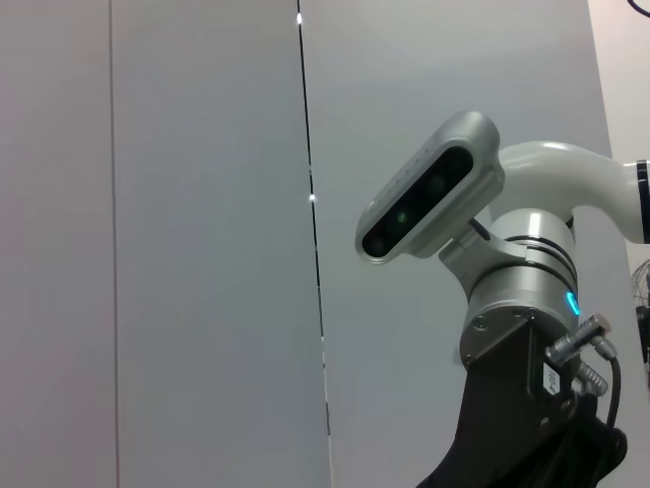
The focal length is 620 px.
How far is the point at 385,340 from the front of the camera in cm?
83.8

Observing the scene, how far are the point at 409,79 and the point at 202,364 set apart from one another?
0.47m

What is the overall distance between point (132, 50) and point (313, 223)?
354 millimetres

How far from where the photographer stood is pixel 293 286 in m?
0.80

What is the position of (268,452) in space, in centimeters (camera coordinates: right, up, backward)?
(-5.8, -24.1, -72.6)

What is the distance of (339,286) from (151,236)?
33.8 centimetres

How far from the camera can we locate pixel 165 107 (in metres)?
0.62

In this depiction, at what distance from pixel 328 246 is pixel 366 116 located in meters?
0.19

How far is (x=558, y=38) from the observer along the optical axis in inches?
31.55

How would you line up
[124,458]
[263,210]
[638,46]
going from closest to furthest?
[124,458]
[263,210]
[638,46]

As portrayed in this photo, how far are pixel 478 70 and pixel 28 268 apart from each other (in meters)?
0.61

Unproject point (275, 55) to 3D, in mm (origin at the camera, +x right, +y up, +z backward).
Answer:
(-55, 248, -805)

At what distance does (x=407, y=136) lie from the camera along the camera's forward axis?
33.17 inches

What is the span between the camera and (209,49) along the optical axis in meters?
0.69

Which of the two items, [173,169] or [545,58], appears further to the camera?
[545,58]

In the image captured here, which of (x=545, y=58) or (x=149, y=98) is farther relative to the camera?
(x=545, y=58)

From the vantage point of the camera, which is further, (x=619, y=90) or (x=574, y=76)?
(x=619, y=90)

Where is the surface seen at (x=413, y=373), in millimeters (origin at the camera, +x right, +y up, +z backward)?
(127, -169, -823)

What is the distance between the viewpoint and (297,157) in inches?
32.69

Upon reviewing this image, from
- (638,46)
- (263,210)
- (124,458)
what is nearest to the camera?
(124,458)

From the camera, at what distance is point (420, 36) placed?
849 mm

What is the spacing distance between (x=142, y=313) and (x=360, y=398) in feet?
1.25

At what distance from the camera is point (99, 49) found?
0.55 m
